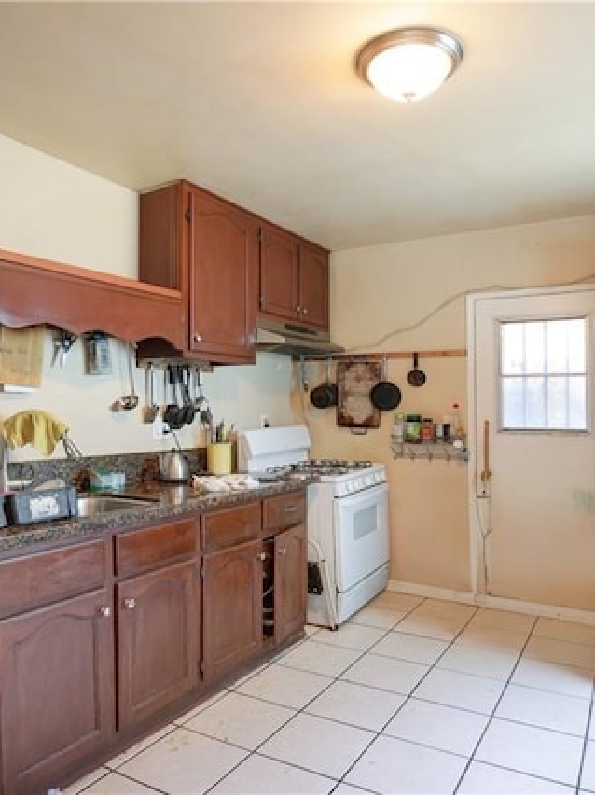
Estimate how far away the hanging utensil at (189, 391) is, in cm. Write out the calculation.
Opposite edges: (189, 366), (189, 423)
True size ≈ 30.9 cm
Apparent size = 423 - 366 = 57 px
Focal length ≈ 620 px
Depth = focal length × true size / apparent size = 620 × 30.9 / 57 = 336.1 cm
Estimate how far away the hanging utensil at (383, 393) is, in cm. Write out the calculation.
Opposite edges: (382, 378), (382, 412)
True size ≈ 22.2 cm
Apparent size = 412 - 378 = 34 px
Depth = focal length × true size / apparent size = 620 × 22.2 / 34 = 404.8 cm
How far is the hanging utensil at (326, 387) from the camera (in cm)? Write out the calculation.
Opposite edges: (326, 358), (332, 408)
True size ≈ 34.5 cm
Apparent size = √((332 - 326)² + (408 - 358)²) = 50 px
Depth = focal length × true size / apparent size = 620 × 34.5 / 50 = 427.8 cm
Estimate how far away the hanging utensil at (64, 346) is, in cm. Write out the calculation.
Opposite edges: (69, 331), (54, 367)
True size ≈ 16.5 cm
Apparent size = √((69 - 54)² + (367 - 331)²) = 39 px
Depth = focal length × true size / apparent size = 620 × 16.5 / 39 = 262.3 cm
